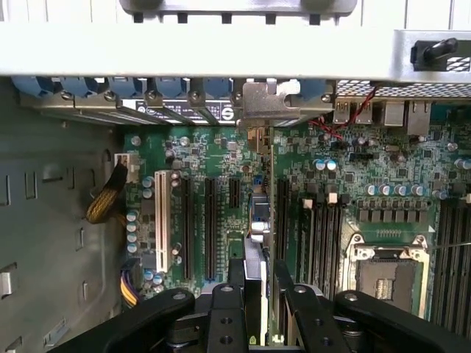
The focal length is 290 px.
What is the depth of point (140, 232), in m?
0.253
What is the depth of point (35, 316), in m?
0.152
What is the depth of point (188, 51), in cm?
9.3
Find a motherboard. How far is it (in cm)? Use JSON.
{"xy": [360, 195], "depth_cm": 25.0}
